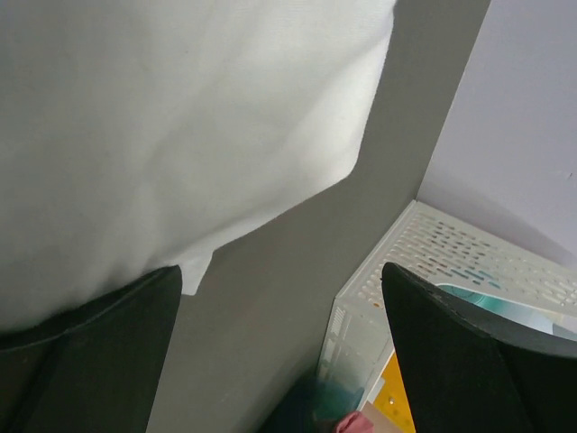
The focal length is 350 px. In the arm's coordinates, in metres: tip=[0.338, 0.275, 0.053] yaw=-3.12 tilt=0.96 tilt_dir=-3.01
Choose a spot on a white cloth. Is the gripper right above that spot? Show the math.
White cloth: at (163, 126)
Where the gripper would land: (226, 236)
Error right in the picture ≈ -0.017 m
Error up in the picture ≈ 0.062 m
Picture right, in the arm's axes = (cos(yaw), sin(yaw)) = (cos(-3.12), sin(-3.12)) = (-1.000, -0.022)
Picture up, in the arm's axes = (-sin(yaw), cos(yaw)) = (0.022, -1.000)
Move = error right * picture right + error up * picture up = -0.017 * (-1.000, -0.022) + 0.062 * (0.022, -1.000) = (0.018, -0.062) m
Goal = tip + move = (0.338, 0.275) + (0.018, -0.062) = (0.356, 0.213) m
Distance to move = sqrt(0.018^2 + (-0.062)^2) = 0.065 m
Lined up (within 0.02 m)? 0.065 >= 0.02, so no
